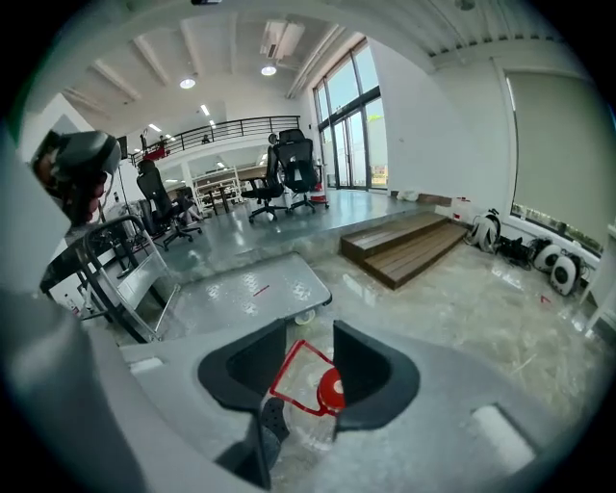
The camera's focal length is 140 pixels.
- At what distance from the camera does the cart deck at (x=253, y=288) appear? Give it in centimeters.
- about 87 centimeters
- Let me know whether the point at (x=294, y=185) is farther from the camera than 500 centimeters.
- no
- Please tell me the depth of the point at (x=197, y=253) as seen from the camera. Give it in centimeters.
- about 125 centimeters
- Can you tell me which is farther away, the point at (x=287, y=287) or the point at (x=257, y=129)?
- the point at (x=257, y=129)
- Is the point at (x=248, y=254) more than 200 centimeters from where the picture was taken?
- no
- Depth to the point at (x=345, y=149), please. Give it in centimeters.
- about 412 centimeters
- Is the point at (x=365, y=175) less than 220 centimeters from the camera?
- no
